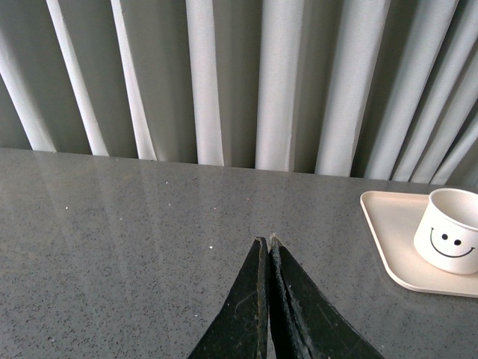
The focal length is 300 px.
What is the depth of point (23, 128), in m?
0.704
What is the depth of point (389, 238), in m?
0.466
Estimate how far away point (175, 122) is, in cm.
64.5
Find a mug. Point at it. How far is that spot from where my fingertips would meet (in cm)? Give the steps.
Where the fingertips would meet: at (264, 246), depth ~ 10.2 cm
Mug: at (448, 231), depth ~ 37.6 cm
Ahead = object depth - fingertip depth = 37.6 - 10.2 = 27.4 cm
Right of the fingertips ~ 25.8 cm
Down from the fingertips ~ 3.9 cm
Total distance = sqrt(ahead**2 + right**2 + down**2) = sqrt(27.4**2 + 25.8**2 + 3.9**2) = 37.8 cm
